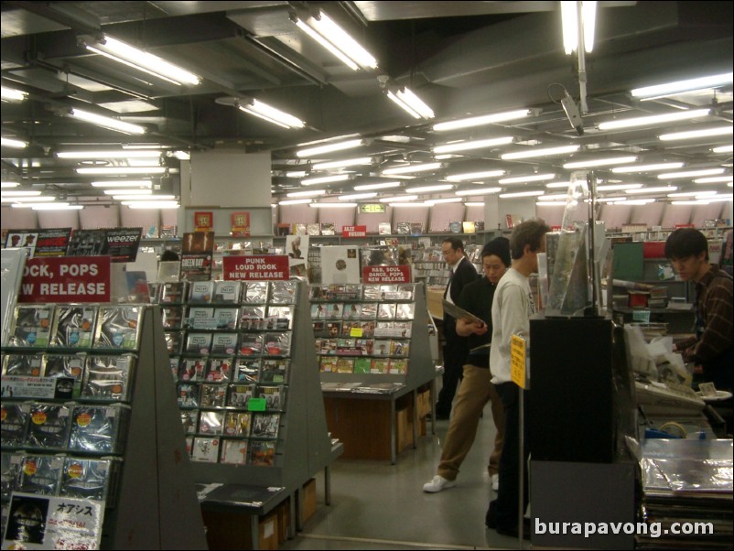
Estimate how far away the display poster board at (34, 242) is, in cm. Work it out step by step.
Endpoints: (4, 243), (69, 242)
Real size ≈ 32.0 cm
Size in the image = √((69 − 4)² + (243 − 242)²) = 65 px
Focal length ≈ 680 px
Depth = focal length × real size / size in the image = 680 × 32.0 / 65 = 334.8 cm
